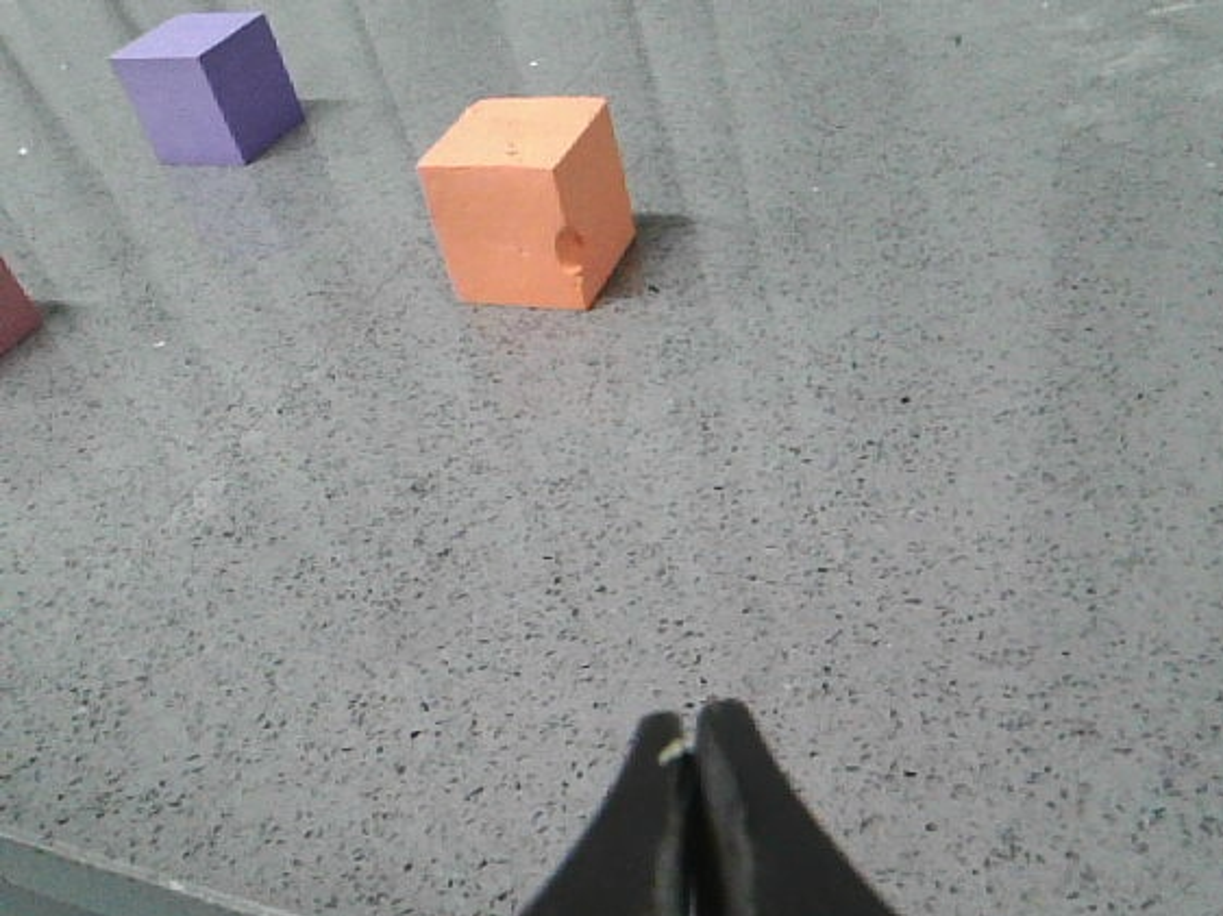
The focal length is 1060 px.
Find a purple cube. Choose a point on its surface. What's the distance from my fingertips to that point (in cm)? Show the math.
Where the fingertips would meet: at (711, 788), depth ≈ 11.7 cm
Purple cube: at (205, 77), depth ≈ 55.9 cm
Ahead = object depth - fingertip depth = 55.9 - 11.7 = 44.2 cm
Right of the fingertips ≈ -26.0 cm
Down from the fingertips ≈ -25.1 cm
Distance = √(ahead² + right² + down²) = √(44.2² + (-26.0)² + (-25.1)²) = 57.1 cm
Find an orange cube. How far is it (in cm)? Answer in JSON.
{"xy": [525, 186], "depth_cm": 39.3}
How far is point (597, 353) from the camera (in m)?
0.40
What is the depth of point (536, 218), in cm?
40.0
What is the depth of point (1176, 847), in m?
0.22
